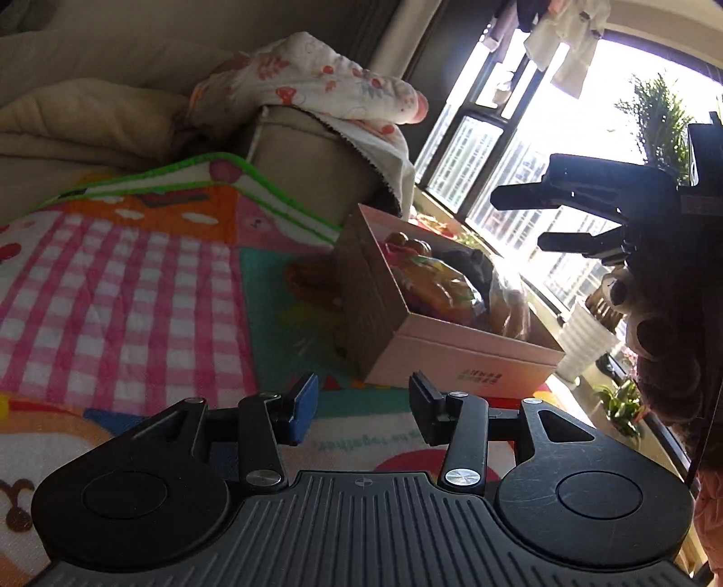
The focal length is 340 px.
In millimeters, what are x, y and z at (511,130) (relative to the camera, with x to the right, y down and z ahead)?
(1216, -1366, 2316)

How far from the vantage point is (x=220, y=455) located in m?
0.149

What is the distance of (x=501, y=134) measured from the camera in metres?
2.394

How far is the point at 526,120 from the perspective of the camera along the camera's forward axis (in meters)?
2.246

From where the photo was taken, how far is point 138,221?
270 millimetres

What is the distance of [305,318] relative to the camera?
0.275 metres

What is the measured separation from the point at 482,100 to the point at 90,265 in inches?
127.21

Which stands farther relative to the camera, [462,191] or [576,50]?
[462,191]

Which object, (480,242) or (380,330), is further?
(480,242)

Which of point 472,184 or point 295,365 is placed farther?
point 472,184

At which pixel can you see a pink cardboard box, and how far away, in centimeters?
(452, 357), 24.3 centimeters

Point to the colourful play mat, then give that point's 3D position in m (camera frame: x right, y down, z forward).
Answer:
[136, 280], at (-0.171, -0.014, 0.215)

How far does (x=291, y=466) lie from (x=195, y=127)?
53.9cm

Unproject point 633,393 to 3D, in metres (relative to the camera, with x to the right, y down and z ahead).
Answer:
(1.241, 0.433, 1.129)

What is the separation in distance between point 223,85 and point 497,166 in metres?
2.599

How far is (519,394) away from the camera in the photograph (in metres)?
0.304

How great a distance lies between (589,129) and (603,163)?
2.508m

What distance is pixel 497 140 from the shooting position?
7.971 ft

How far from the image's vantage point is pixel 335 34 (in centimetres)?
86.4
